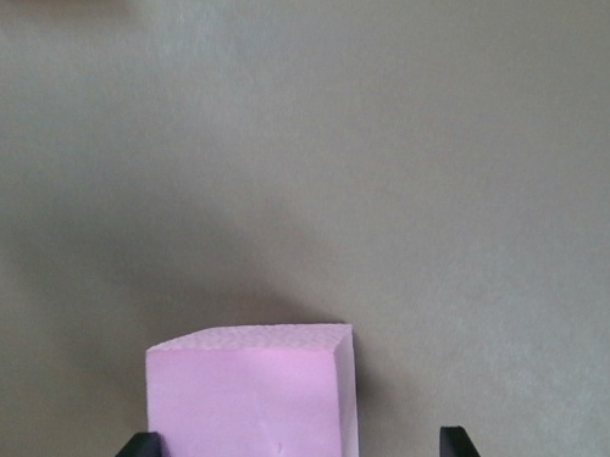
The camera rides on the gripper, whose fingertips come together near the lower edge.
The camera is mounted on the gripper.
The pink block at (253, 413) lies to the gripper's left.
